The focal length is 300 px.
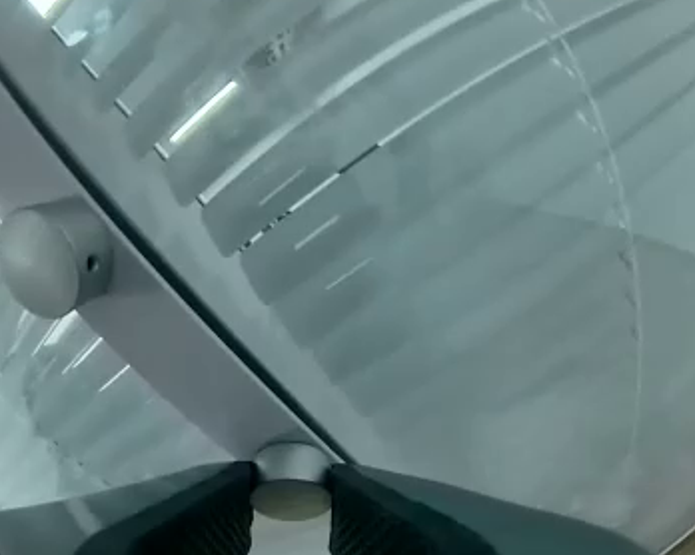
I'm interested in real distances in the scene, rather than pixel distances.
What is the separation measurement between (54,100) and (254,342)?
12.7cm

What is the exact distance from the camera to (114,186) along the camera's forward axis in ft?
0.294

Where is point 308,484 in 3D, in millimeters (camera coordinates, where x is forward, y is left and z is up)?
(90, 12, -72)

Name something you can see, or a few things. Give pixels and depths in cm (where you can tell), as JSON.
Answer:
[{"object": "small round knob", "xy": [296, 498], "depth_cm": 9.1}, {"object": "slanted frame bar", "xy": [116, 292]}]

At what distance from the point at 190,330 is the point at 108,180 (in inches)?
2.57

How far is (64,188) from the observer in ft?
0.239

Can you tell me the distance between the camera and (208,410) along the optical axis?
94mm

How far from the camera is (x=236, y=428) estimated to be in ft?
0.316

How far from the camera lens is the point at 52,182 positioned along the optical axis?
71 mm

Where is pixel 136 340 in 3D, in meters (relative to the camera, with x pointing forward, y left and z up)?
(0.088, 0.073, -0.021)

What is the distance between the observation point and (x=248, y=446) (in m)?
0.097

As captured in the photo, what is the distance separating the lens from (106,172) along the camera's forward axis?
0.088 meters

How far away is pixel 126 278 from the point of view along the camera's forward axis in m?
0.086
